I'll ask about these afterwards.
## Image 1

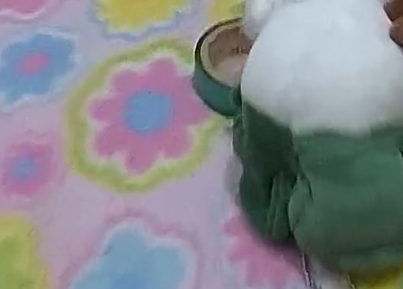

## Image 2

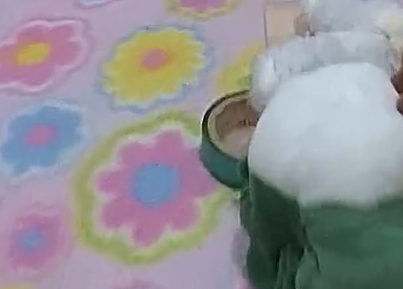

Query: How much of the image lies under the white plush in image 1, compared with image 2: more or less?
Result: More.
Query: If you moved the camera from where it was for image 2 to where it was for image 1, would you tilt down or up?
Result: Down.
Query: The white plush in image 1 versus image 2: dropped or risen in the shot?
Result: Risen.
